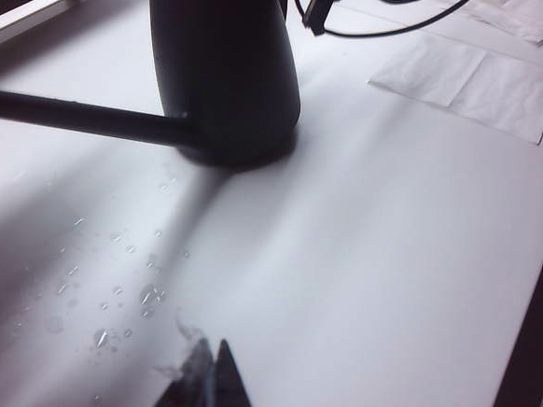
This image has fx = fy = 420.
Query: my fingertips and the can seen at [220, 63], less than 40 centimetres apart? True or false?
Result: true
